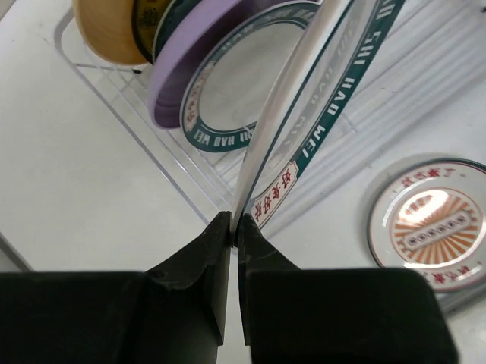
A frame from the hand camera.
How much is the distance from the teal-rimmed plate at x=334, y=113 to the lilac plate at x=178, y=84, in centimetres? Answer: About 12.6 centimetres.
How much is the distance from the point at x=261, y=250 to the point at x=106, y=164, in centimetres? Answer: About 41.1 centimetres.
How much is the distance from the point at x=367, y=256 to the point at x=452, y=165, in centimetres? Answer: About 15.8 centimetres.
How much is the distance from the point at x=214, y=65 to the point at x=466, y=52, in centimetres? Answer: About 30.6 centimetres.
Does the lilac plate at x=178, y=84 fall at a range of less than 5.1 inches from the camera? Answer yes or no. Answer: No.
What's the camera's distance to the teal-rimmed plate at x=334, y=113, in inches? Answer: About 8.7 inches.
